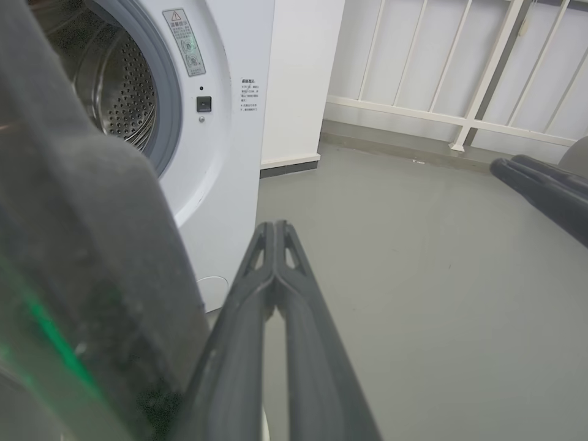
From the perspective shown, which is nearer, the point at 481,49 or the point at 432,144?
the point at 481,49

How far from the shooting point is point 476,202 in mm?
1350

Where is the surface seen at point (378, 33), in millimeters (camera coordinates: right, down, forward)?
(445, -989, 1577)

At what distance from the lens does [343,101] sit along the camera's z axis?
176.9 centimetres

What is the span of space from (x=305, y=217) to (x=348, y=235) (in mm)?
160

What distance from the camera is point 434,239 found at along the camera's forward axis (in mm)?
1077

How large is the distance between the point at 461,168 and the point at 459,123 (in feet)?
0.875

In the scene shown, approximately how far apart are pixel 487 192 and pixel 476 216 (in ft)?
0.966

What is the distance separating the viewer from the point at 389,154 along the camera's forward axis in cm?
172.8

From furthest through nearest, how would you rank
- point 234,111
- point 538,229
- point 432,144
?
point 432,144
point 538,229
point 234,111

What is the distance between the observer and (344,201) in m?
1.198

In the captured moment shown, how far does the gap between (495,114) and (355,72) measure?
0.797 metres

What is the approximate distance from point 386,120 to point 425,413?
5.311ft

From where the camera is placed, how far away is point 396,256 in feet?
3.177

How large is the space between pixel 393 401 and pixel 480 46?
1.675 m

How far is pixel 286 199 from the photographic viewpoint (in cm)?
115.6

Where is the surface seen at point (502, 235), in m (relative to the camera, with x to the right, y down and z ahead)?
(0.784, 0.056, 1.160)

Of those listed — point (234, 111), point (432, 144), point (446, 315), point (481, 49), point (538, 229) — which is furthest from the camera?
point (432, 144)

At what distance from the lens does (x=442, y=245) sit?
1.052 meters

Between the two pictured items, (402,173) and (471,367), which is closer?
(471,367)

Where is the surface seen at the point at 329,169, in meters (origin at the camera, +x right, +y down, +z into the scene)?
(0.165, -0.237, 1.419)

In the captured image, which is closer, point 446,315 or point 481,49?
point 446,315

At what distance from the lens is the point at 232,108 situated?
0.435m
